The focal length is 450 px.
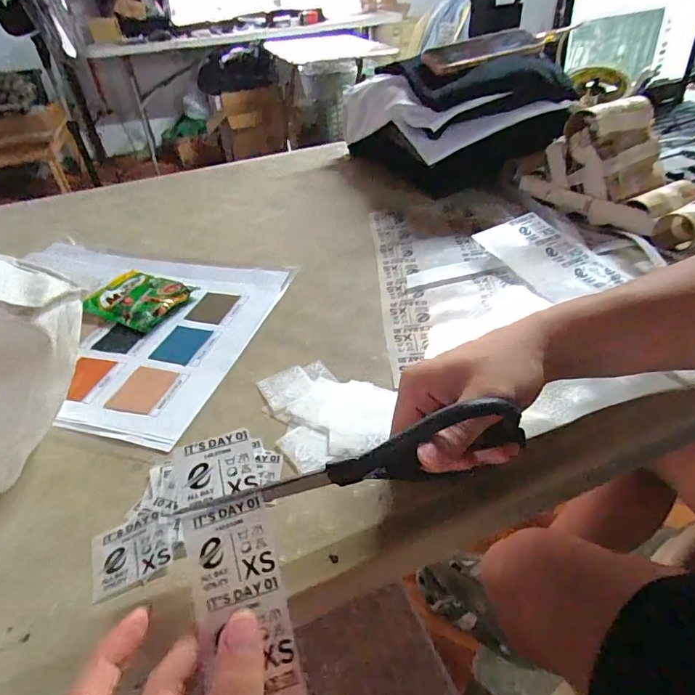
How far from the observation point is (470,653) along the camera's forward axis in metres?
0.860

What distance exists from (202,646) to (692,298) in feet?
1.100

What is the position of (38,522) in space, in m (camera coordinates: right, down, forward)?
(-0.197, 0.112, 0.282)

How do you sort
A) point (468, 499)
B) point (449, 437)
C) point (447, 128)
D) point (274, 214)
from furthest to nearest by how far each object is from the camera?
point (274, 214) > point (447, 128) > point (468, 499) > point (449, 437)

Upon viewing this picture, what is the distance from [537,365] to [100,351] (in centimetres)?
37.5

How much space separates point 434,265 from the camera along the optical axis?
19.52 inches

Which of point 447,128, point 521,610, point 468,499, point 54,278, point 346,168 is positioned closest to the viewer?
point 468,499

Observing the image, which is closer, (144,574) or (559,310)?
(144,574)

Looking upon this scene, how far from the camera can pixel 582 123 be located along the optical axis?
1.708 feet

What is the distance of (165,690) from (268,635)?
0.164 ft

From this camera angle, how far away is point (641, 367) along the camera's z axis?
301 millimetres

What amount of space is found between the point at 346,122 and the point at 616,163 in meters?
0.403

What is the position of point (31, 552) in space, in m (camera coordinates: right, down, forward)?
(-0.190, 0.123, 0.265)

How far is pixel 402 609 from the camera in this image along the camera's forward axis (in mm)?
324

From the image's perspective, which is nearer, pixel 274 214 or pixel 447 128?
pixel 447 128

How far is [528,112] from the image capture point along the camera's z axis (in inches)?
23.46

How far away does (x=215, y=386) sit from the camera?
0.374 m

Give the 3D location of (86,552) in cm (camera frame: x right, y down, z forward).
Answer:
(-15.6, 12.2, 26.3)

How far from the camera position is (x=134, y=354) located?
41.0 cm

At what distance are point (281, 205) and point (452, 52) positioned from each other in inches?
12.00

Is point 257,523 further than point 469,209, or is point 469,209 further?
point 469,209

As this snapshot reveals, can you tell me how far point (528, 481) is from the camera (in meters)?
0.287

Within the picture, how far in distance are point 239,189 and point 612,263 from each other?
0.539 meters
